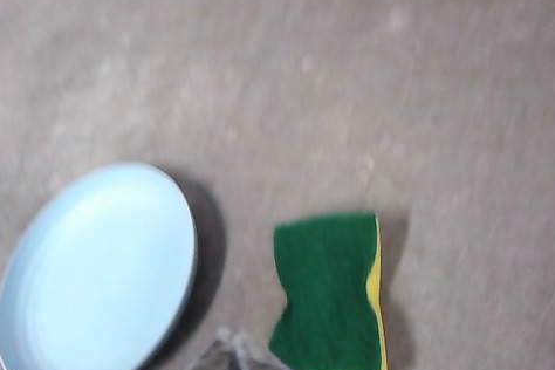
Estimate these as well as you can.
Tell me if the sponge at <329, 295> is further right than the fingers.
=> Yes.
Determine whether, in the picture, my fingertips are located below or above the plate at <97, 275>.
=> In the picture, the fingertips are below the plate at <97, 275>.
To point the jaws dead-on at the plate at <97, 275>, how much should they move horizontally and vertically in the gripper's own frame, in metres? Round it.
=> Move the gripper 0.11 m left and 0.11 m down.
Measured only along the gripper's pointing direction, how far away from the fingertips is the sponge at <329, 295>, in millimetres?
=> 156 mm along the approach axis.
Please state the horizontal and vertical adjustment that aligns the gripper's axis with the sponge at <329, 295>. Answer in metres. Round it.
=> Shift 0.06 m right and 0.06 m down.
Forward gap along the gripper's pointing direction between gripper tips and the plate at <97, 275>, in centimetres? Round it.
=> Close to 29 cm.
